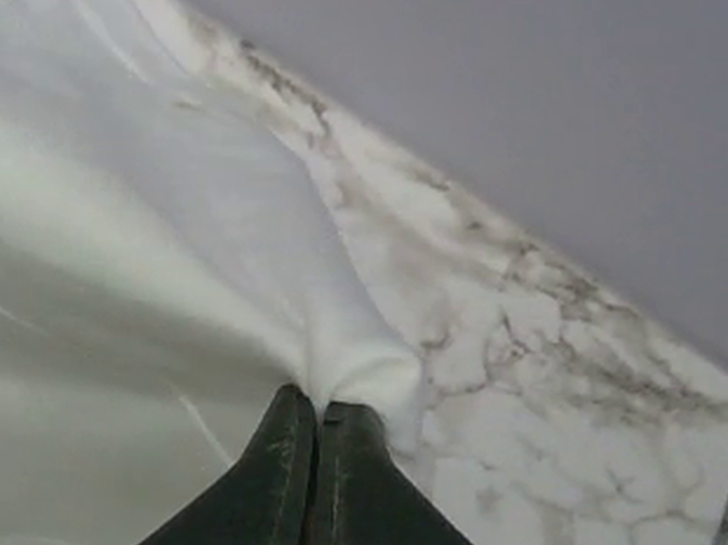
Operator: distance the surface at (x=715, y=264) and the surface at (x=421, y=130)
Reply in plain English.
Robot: roughly 0.191 metres
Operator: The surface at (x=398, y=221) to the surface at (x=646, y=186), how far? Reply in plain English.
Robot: About 0.149 metres apart.
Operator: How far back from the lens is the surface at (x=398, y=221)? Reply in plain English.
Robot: That's 0.570 metres.
